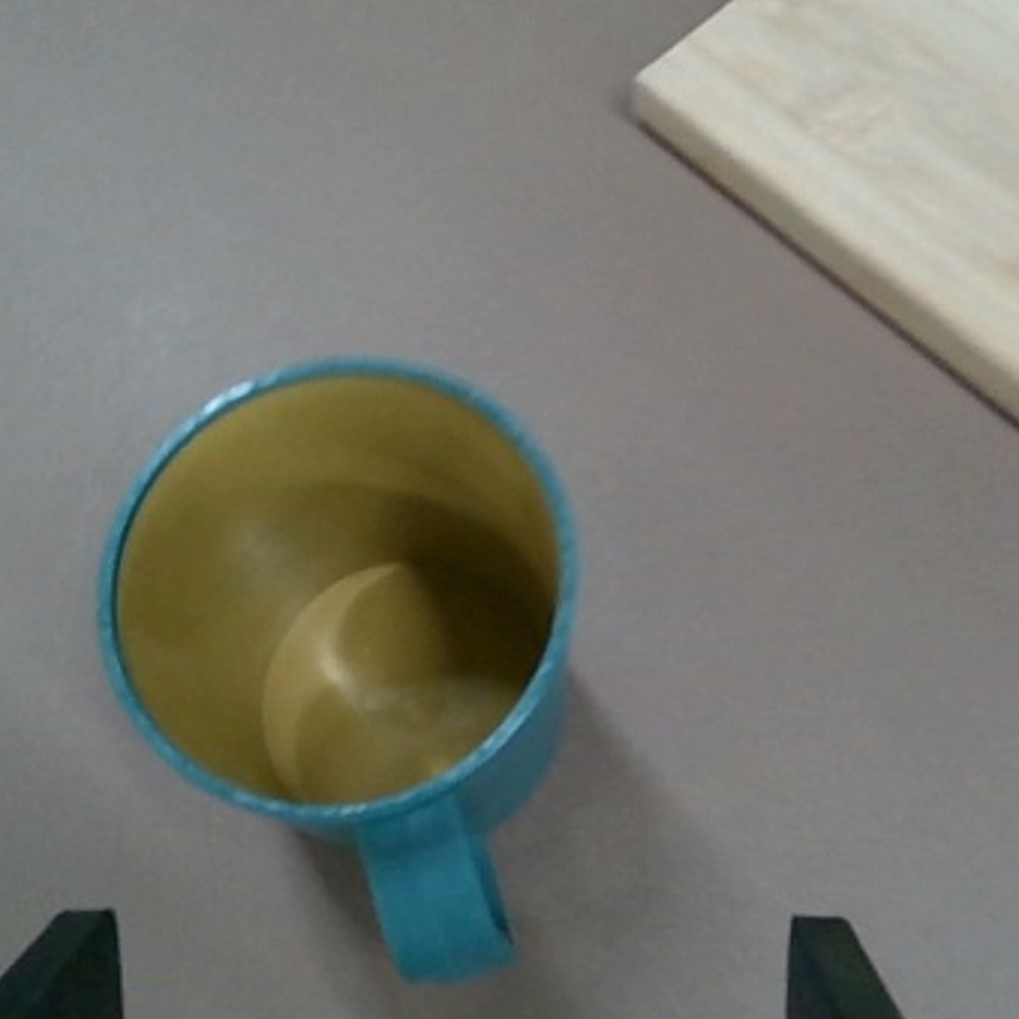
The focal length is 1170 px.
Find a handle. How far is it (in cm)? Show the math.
Pixel: (428, 861)
Edge pixels: (408, 811), (463, 977)
Apparent span = √((463 - 408)² + (977 - 811)²) = 175 px
Physical span ≈ 3.0 cm
Depth = focal length · physical span / apparent span = 1170 · 3.0 / 175 = 20.1 cm
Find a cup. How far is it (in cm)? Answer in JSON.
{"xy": [341, 563], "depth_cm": 29.1}
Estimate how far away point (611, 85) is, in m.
0.36
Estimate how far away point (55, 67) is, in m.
0.37
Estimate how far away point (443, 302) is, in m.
0.33
